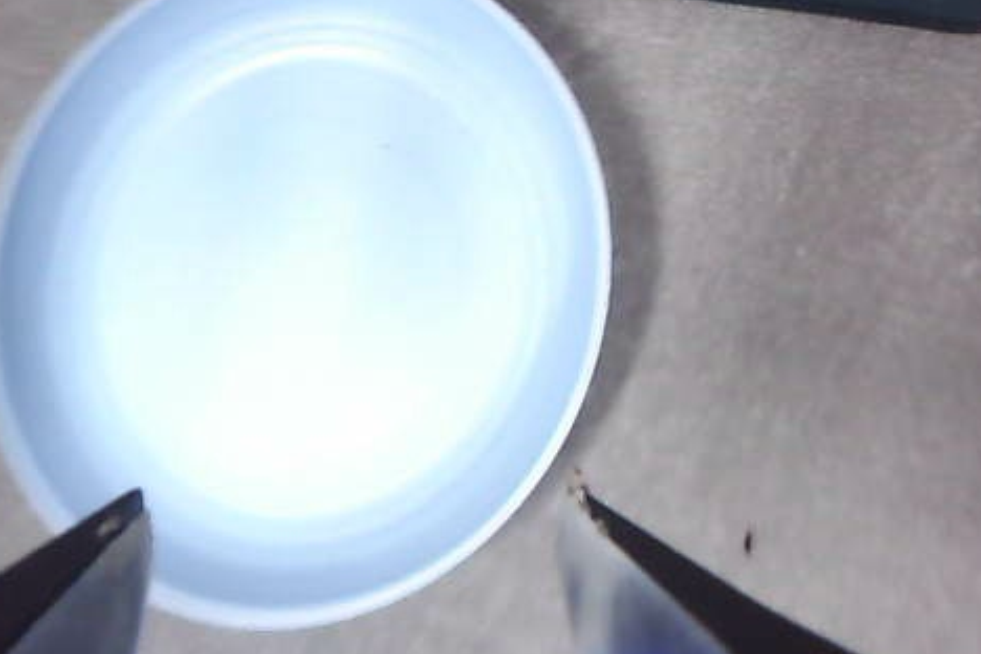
To centre the plate near 294,284 in view, should the wrist camera pan right or left?
Left

Of right or left, which half of the picture lacks the part of the plate near 294,284?
Right

